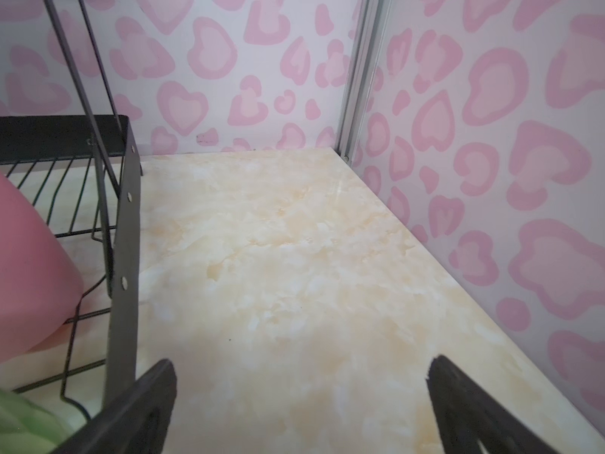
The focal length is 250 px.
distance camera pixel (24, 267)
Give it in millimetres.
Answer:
That's 134 mm.
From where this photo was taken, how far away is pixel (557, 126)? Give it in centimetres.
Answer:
That's 23.5 cm.
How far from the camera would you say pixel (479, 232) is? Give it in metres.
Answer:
It's roughly 0.311 m from the lens.
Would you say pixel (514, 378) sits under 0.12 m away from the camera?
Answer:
No
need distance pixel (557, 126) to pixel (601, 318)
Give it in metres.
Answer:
I get 0.163 m.
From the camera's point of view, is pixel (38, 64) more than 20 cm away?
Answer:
Yes
